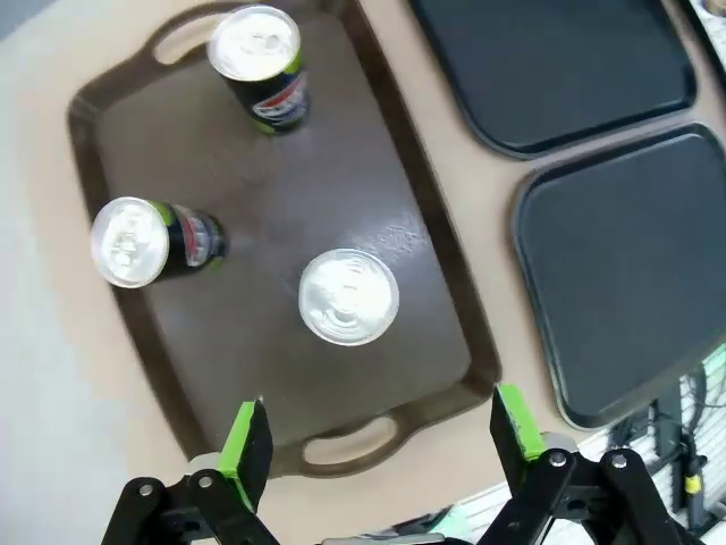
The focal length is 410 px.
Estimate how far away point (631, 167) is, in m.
0.34
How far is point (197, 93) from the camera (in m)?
0.32
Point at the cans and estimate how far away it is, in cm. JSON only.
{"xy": [348, 298], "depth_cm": 21.6}
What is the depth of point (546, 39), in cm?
32.9
